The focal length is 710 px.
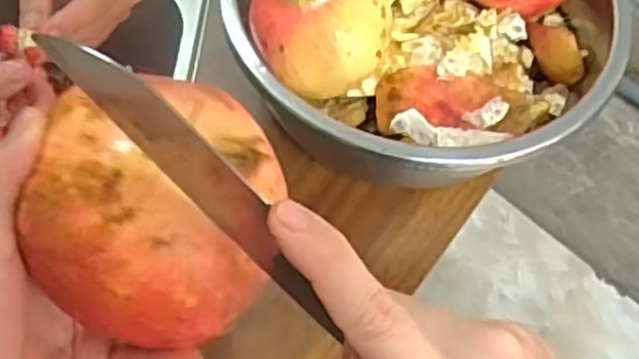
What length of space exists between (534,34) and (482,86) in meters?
0.061

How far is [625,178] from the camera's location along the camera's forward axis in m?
1.104

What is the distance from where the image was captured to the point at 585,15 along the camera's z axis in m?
0.530

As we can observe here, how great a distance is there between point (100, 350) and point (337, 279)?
13.1 cm

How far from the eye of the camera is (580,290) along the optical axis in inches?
39.62

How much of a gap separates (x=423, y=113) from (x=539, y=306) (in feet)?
1.978

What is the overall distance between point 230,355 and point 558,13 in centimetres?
34.7

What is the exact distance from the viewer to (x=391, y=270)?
50.6 cm

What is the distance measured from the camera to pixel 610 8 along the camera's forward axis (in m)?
0.495

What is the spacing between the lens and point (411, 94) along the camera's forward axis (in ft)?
1.555

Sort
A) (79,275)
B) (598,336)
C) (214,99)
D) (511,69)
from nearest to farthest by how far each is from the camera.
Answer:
(79,275) < (214,99) < (511,69) < (598,336)

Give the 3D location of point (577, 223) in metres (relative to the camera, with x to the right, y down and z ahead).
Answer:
(0.373, 0.064, 1.059)

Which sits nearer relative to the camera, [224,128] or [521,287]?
[224,128]

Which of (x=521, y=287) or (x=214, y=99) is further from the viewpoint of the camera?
(x=521, y=287)

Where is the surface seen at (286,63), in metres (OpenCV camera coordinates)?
(-0.020, -0.070, 0.432)

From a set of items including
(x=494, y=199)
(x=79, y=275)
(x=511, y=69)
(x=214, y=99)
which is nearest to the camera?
(x=79, y=275)

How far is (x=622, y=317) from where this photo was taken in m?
0.994

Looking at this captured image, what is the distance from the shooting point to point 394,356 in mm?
205

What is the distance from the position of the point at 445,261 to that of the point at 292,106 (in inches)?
25.75

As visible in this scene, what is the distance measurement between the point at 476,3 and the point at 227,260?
1.139 ft

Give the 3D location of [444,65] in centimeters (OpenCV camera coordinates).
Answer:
(8.4, -7.7, 48.6)

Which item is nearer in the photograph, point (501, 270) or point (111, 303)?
point (111, 303)

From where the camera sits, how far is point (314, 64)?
42.9cm
